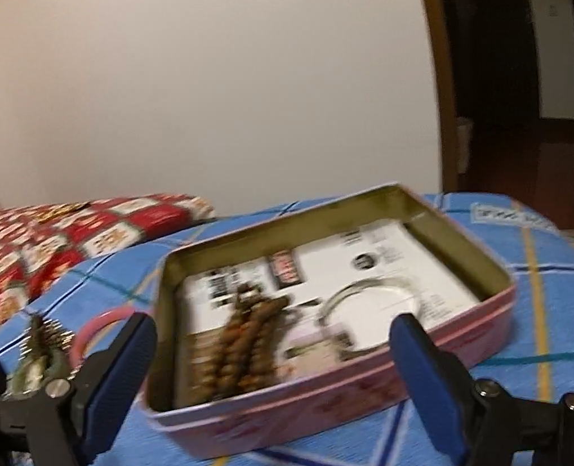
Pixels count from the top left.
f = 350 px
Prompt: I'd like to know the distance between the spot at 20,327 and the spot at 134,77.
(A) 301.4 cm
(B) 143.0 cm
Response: (B) 143.0 cm

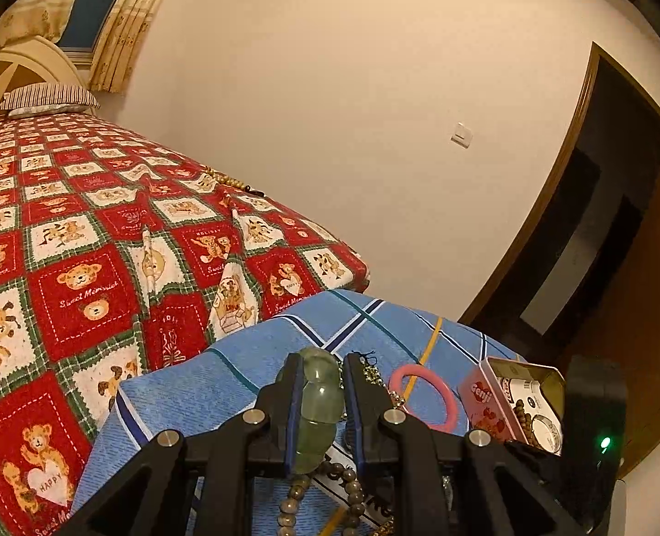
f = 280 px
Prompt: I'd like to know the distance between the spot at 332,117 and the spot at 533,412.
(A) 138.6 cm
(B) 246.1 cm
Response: (A) 138.6 cm

